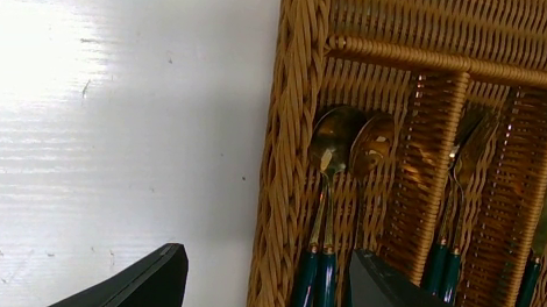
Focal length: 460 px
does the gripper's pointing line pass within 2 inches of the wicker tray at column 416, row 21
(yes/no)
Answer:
No.
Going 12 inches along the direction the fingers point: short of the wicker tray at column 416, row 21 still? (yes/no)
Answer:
No.
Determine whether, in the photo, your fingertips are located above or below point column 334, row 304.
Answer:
Above.
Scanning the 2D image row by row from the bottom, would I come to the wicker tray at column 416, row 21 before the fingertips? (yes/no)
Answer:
No.
